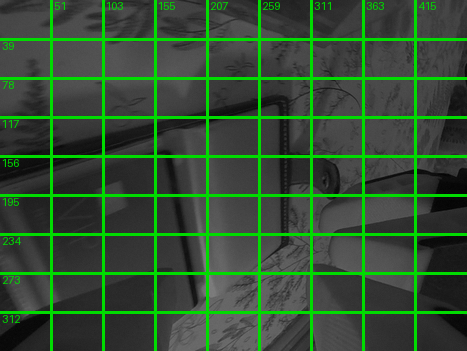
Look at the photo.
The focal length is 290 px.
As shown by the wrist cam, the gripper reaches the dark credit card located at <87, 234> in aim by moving up.
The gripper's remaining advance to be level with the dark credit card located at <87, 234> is one centimetre.
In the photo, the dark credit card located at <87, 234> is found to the left of the gripper.
